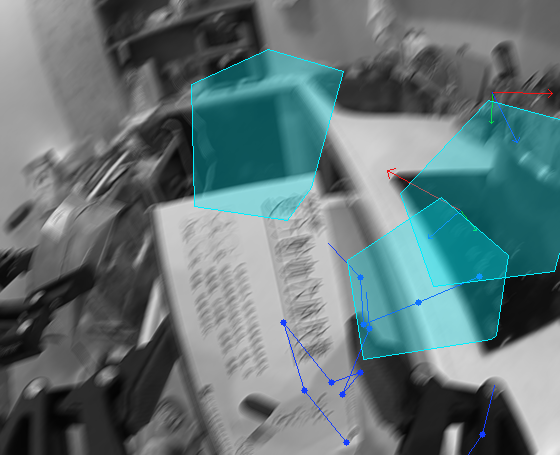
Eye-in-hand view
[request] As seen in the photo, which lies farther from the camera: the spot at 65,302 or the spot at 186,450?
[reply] spot at 186,450
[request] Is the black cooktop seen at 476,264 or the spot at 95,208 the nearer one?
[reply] spot at 95,208
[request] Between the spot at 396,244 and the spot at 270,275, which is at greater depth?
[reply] spot at 396,244
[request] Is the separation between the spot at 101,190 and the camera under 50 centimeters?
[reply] No
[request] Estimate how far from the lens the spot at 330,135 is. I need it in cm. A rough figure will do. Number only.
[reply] 56
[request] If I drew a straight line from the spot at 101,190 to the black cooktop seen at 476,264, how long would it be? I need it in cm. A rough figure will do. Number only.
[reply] 87
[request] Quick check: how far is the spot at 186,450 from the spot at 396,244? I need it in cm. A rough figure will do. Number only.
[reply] 34
